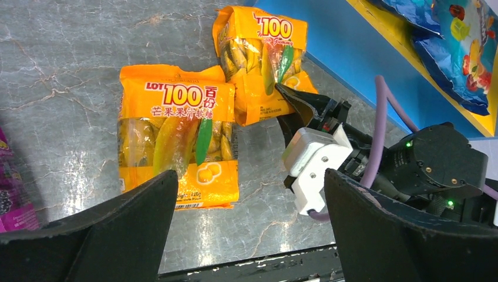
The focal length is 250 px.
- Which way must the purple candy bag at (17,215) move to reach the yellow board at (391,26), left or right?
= right
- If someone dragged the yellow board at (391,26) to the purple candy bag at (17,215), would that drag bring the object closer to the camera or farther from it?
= closer
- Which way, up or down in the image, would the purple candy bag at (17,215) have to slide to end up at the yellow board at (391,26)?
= up
